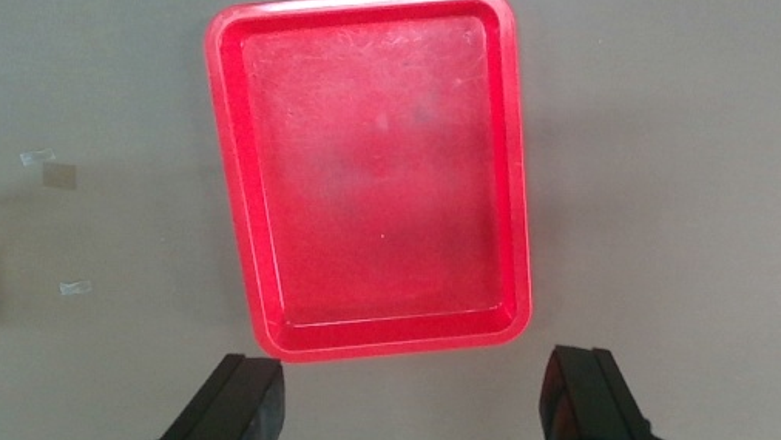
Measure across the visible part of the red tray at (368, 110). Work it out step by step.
Actual size ≈ 26.3 cm
Edge pixels: (228, 187), (522, 161)
Size in pixels = √((522 − 228)² + (187 − 161)²) = 295 px
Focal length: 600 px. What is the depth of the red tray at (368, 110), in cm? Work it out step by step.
Distance = focal length × actual size ÷ size in pixels = 600 × 26.3 ÷ 295 = 53.5 cm
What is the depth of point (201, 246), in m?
0.573
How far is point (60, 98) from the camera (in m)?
0.535
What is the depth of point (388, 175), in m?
0.560
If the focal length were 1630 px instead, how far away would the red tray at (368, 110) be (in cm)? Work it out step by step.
Distance = focal length × actual size ÷ size in pixels = 1630 × 26.3 ÷ 295 = 145.3 cm
